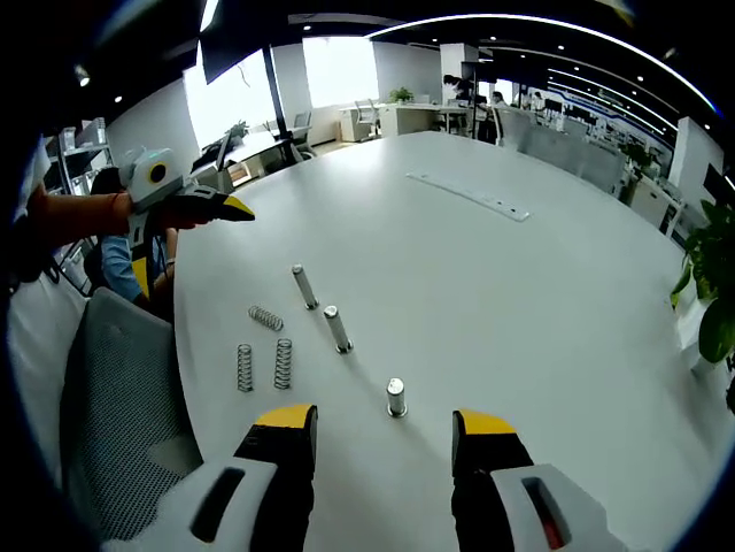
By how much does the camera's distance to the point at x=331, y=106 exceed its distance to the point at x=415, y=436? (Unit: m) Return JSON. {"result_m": 3.432}
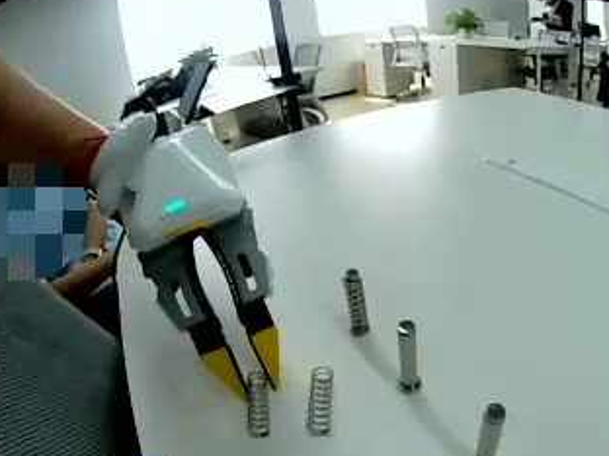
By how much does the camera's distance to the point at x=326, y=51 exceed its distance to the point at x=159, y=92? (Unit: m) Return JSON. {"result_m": 2.001}
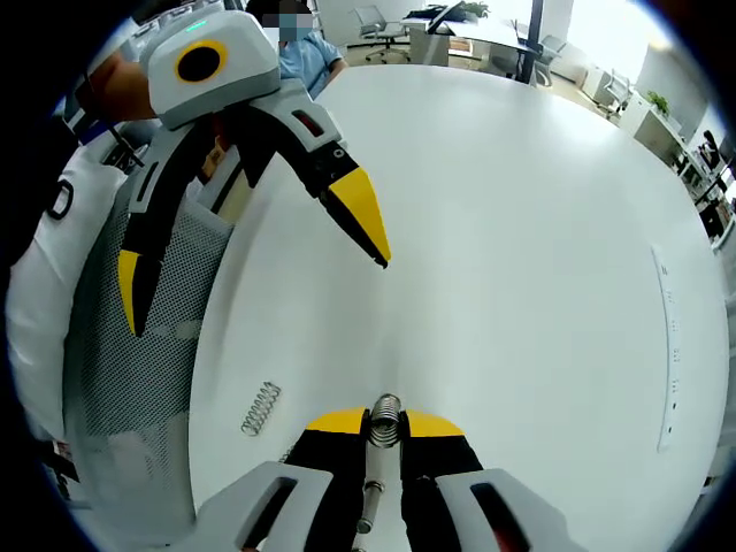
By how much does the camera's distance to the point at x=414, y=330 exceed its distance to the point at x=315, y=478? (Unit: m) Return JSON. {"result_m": 0.137}
